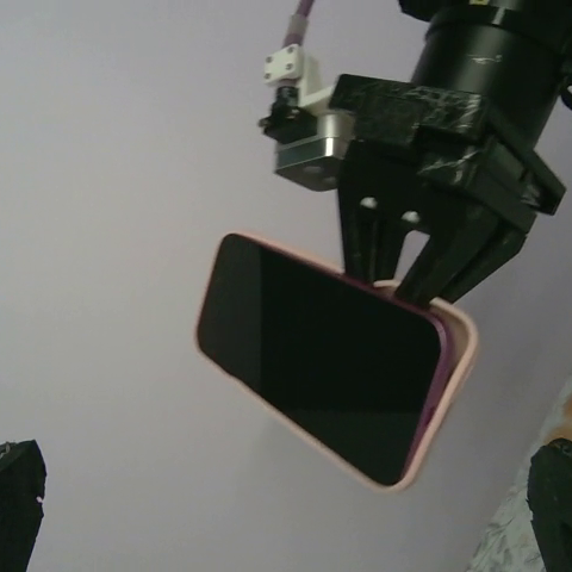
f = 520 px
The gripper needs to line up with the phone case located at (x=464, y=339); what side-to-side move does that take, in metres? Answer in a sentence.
The lateral move that lines the hand up with the phone case located at (x=464, y=339) is 0.067 m right.
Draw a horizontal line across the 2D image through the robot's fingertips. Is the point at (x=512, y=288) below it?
No.
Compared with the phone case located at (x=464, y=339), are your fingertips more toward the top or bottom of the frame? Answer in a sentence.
The fingertips are closer to the bottom edge than the phone case located at (x=464, y=339).
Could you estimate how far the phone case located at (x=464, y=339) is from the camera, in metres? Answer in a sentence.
Measured from the camera, the phone case located at (x=464, y=339) is 0.192 m away.
